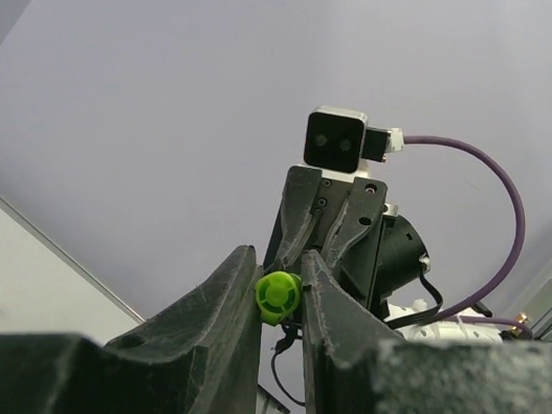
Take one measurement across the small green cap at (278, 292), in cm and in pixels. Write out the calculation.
Real size ≈ 1.4 cm
Opposite edges: (278, 271), (278, 323)
Apparent size = 323 − 271 = 52 px
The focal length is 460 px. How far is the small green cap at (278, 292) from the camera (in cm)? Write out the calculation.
Depth = focal length × real size / apparent size = 460 × 1.4 / 52 = 12.4 cm
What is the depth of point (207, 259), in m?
0.82
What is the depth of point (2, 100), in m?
0.82
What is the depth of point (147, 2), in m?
0.78
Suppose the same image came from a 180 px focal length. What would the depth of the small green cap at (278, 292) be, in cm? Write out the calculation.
Depth = focal length × real size / apparent size = 180 × 1.4 / 52 = 4.8 cm
